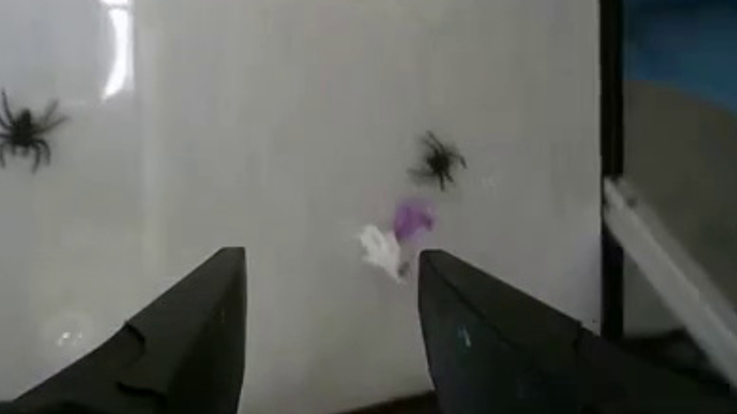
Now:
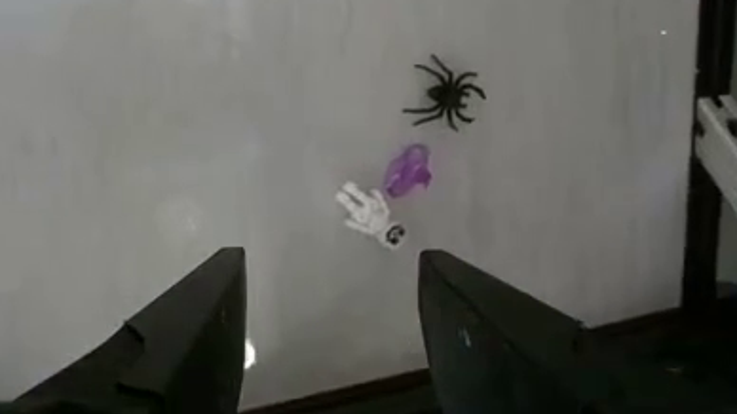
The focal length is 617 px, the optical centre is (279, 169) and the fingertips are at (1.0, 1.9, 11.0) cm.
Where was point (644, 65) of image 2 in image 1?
[564, 153]
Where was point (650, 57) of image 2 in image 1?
[567, 147]
